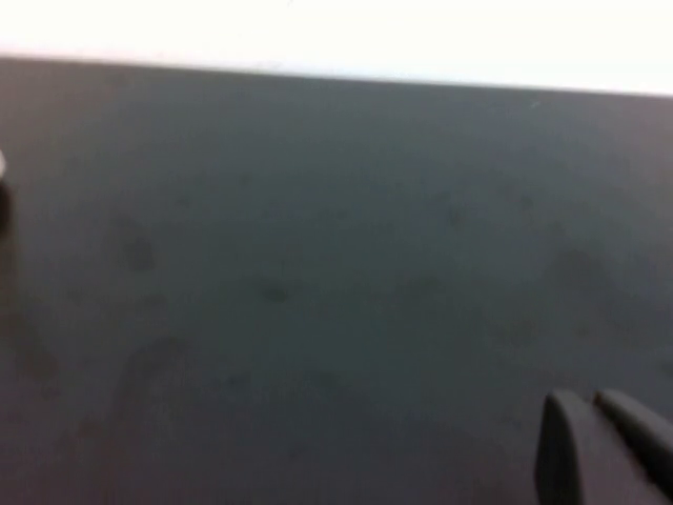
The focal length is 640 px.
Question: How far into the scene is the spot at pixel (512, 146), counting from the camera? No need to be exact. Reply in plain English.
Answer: The spot at pixel (512, 146) sits about 528 mm away.

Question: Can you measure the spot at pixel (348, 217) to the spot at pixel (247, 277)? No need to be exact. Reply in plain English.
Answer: Around 92 mm, point to point.

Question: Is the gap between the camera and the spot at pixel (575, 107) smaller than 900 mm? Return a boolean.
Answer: True

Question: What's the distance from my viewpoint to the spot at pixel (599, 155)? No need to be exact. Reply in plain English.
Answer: 534 mm, roughly.

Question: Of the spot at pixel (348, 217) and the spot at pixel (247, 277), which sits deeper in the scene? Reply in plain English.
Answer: The spot at pixel (348, 217).

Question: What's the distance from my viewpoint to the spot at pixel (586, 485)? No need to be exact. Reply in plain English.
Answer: Somewhere near 86 mm.

